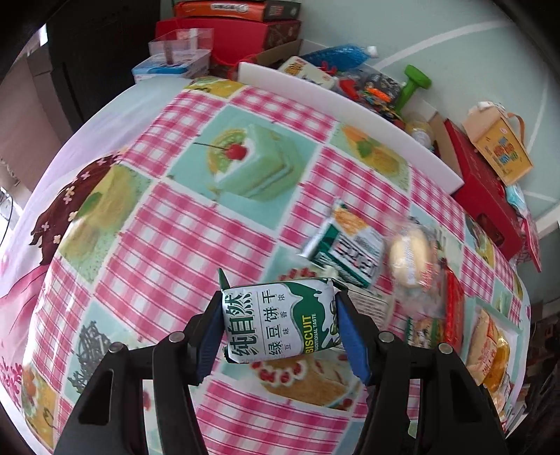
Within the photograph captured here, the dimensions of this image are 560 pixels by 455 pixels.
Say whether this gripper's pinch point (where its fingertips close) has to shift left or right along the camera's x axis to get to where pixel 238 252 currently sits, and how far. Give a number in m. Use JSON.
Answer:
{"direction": "left", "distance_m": 0.032}

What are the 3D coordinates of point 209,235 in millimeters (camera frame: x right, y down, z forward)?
(-57, -4, 169)

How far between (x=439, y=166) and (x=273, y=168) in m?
0.266

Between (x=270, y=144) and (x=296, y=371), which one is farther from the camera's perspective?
(x=270, y=144)

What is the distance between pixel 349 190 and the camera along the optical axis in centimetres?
21.1

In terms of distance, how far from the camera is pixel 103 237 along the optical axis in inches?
5.77

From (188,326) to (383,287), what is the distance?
0.176m

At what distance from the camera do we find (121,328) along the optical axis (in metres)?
0.126

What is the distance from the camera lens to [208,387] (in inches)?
4.98

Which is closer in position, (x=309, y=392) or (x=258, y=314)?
(x=258, y=314)

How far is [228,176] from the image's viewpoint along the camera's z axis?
0.189 m

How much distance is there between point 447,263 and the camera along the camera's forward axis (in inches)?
8.50

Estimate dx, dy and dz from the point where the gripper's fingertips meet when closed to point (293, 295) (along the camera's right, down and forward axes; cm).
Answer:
(0.7, -0.8, -2.6)

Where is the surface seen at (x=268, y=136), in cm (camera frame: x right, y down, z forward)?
(-1.1, -11.1, 20.9)

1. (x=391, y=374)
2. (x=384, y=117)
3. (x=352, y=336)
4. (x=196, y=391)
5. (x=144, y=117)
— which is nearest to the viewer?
(x=391, y=374)

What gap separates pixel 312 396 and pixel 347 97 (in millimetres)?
476

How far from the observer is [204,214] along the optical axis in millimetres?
174

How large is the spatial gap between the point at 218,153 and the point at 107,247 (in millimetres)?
137

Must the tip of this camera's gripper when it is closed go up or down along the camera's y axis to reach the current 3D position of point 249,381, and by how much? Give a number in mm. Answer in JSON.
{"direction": "down", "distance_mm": 70}

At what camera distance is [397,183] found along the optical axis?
22.9cm

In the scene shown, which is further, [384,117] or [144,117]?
[384,117]

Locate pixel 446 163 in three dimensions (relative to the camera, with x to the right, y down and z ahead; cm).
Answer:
(33.5, -15.5, 31.3)

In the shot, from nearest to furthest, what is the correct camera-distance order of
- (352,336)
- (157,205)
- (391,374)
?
(391,374) < (352,336) < (157,205)

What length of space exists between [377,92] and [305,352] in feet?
1.651

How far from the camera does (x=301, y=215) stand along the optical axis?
0.633 ft

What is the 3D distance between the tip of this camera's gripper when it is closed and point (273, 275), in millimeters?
39

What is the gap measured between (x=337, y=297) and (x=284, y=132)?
0.184m
